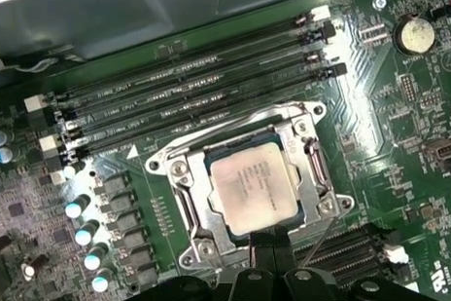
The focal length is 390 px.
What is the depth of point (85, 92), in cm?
19.9
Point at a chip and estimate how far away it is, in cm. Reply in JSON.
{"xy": [251, 179], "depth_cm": 20.5}
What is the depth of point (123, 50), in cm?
20.3
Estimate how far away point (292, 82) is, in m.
0.211
